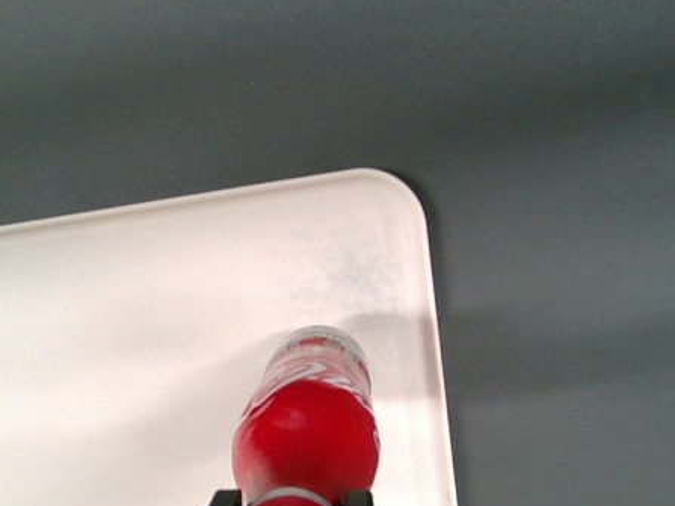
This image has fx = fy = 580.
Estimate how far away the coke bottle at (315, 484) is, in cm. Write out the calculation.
Real size ≈ 4.1 cm
Endpoints: (236, 482), (370, 486)
Apparent size = √((370 - 236)² + (486 - 482)²) = 134 px
Depth = focal length × real size / apparent size = 580 × 4.1 / 134 = 17.7 cm
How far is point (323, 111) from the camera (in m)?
0.31
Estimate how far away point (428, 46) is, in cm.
30.0
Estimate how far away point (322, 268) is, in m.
0.33
